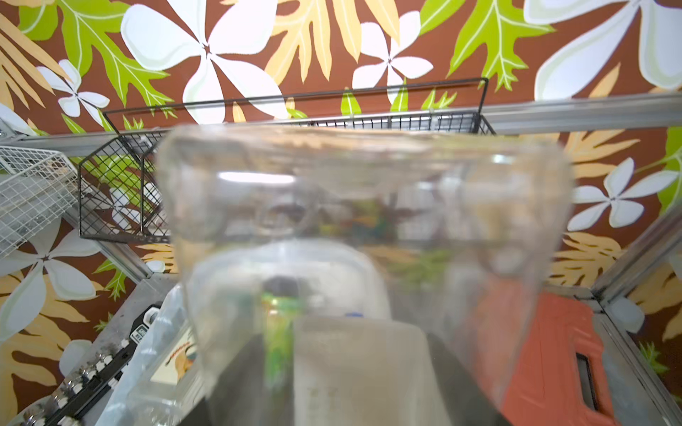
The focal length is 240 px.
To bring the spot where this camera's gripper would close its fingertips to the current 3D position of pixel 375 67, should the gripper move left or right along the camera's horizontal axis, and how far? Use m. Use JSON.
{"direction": "right", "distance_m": 0.048}

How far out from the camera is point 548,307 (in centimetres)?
45.8

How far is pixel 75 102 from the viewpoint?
1.306 feet

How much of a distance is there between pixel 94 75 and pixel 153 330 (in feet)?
1.237

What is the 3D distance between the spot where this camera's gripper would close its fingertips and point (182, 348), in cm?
21.3

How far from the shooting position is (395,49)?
0.301 m

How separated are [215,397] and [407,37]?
355 millimetres

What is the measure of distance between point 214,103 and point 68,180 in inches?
12.39

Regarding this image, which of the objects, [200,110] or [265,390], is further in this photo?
[200,110]

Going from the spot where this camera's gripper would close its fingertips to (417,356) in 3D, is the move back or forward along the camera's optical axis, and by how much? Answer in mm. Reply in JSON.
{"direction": "back", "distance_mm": 17}

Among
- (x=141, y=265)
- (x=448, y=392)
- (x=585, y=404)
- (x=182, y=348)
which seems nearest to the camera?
(x=448, y=392)

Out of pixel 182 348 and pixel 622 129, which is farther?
pixel 622 129

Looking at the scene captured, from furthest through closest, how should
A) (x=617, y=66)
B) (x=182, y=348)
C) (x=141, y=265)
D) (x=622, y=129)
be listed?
1. (x=141, y=265)
2. (x=622, y=129)
3. (x=617, y=66)
4. (x=182, y=348)

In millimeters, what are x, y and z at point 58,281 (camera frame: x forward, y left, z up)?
(542, 641, -147)

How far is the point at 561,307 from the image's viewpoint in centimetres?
45.5

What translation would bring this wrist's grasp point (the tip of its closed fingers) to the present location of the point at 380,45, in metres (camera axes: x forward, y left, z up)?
(0.205, -0.051, 0.246)

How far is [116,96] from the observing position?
383 mm

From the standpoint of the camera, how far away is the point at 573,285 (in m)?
0.558

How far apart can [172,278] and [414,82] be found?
2.517ft

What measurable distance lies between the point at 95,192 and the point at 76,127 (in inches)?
6.63

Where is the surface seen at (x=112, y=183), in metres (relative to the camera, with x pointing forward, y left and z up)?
(0.513, 0.490, 0.057)

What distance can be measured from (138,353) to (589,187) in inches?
25.91

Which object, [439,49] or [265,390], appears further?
[439,49]

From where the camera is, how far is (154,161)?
457mm

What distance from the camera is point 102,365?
518mm

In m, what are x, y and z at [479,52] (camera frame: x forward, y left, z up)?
(0.293, -0.172, 0.184)

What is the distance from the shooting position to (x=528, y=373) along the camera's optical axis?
1.278ft
